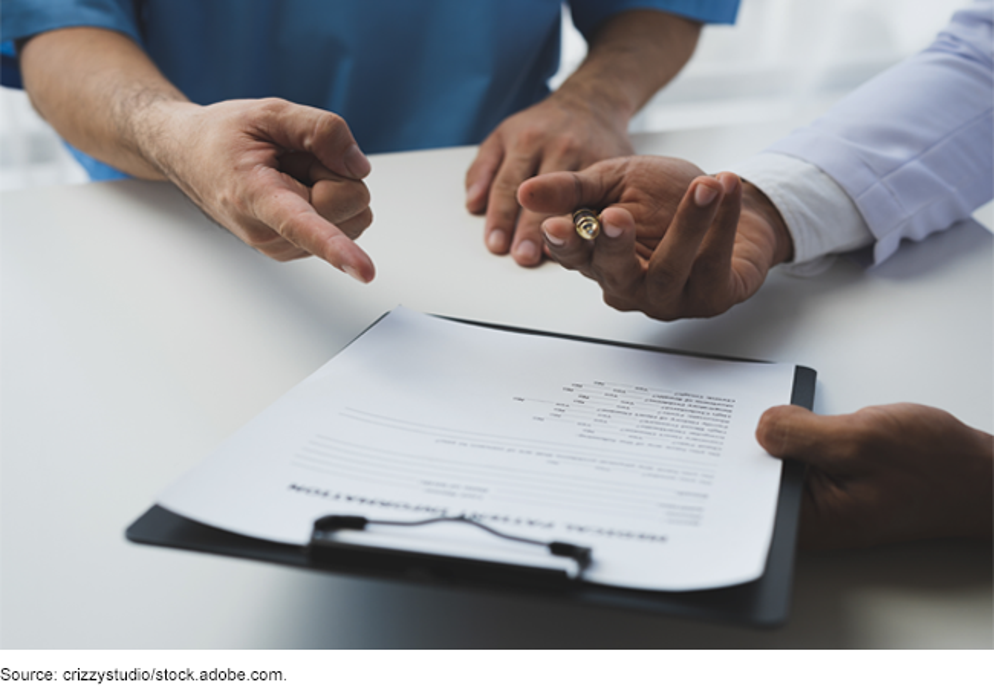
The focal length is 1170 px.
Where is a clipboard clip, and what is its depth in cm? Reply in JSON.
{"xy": [439, 561], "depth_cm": 39.1}
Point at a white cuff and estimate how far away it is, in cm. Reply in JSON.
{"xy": [808, 210], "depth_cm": 63.4}
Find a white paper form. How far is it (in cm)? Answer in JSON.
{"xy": [513, 454], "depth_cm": 45.2}
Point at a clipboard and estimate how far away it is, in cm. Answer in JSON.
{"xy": [511, 575], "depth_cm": 39.0}
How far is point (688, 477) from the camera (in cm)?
44.3
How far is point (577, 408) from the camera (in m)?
0.489
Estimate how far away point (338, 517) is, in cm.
40.4
